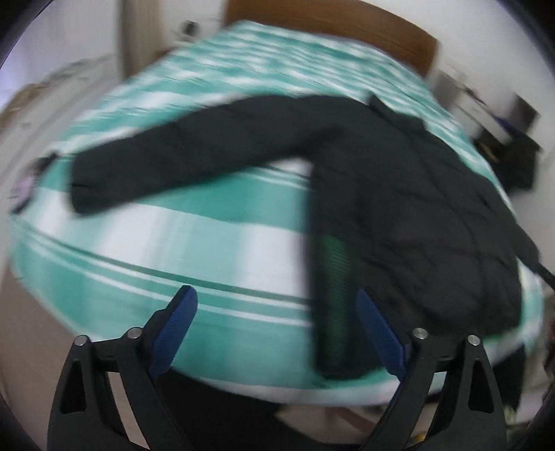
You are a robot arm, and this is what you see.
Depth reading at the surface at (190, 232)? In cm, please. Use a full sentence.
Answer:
The surface at (190, 232) appears at a camera distance of 22.7 cm.
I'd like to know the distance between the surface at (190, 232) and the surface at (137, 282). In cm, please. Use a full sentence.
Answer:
As the crow flies, the surface at (190, 232) to the surface at (137, 282) is 8.2 cm.
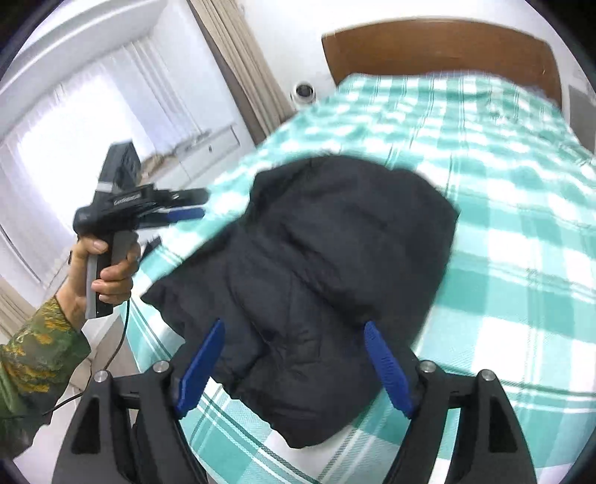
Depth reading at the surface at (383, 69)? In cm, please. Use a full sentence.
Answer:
The surface at (383, 69) appears at a camera distance of 114.5 cm.
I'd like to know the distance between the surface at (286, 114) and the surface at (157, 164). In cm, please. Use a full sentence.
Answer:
As the crow flies, the surface at (286, 114) to the surface at (157, 164) is 138.9 cm.
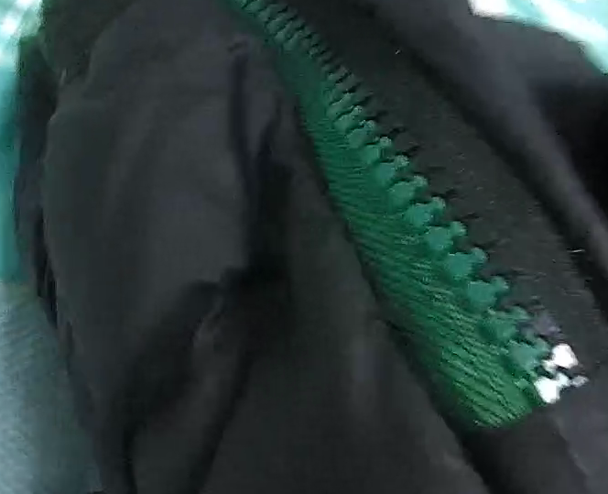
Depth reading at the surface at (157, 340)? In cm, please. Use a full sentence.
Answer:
The surface at (157, 340) appears at a camera distance of 7.5 cm.
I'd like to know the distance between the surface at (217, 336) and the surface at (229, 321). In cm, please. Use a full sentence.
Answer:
As the crow flies, the surface at (217, 336) to the surface at (229, 321) is 0.3 cm.
